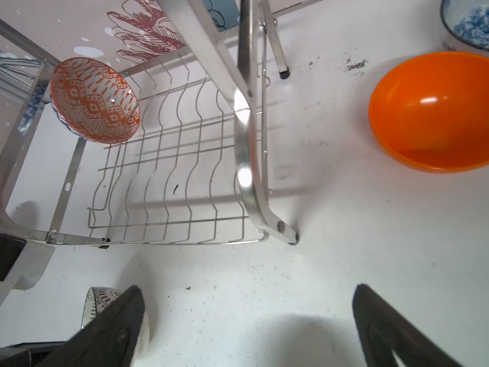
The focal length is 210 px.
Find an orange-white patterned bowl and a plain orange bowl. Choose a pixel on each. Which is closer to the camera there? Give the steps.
Orange-white patterned bowl: at (95, 100), depth ≈ 34.1 cm
Plain orange bowl: at (449, 111), depth ≈ 21.5 cm
Compare the depths: 21.5 < 34.1
Closer: plain orange bowl
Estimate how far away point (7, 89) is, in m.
0.566
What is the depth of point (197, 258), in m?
0.287
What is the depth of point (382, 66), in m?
0.279
